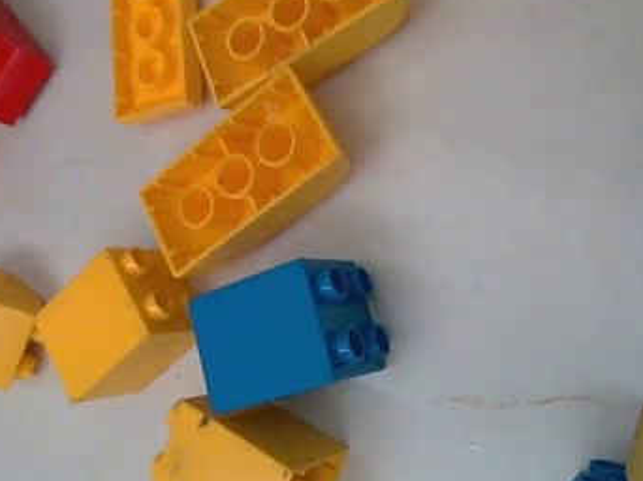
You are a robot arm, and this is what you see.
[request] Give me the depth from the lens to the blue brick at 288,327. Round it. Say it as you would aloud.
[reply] nineteen centimetres
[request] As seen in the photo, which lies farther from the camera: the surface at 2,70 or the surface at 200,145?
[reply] the surface at 2,70
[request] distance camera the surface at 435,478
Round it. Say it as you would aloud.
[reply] twenty centimetres
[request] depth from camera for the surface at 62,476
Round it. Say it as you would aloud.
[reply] twenty-seven centimetres
